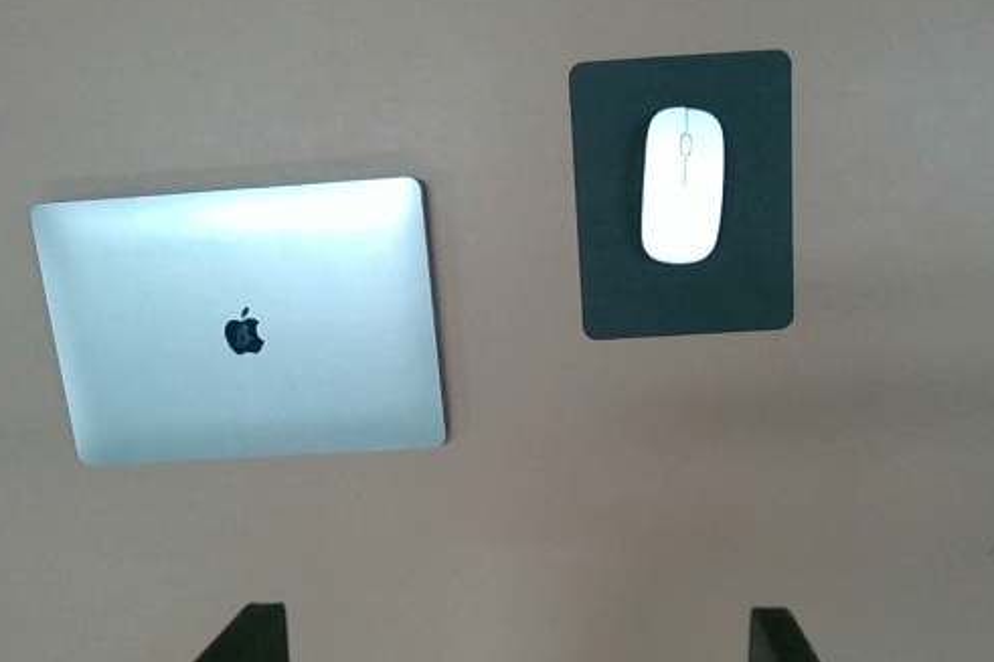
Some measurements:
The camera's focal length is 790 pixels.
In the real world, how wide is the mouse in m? 0.056
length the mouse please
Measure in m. 0.113
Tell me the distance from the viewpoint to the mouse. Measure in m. 0.566
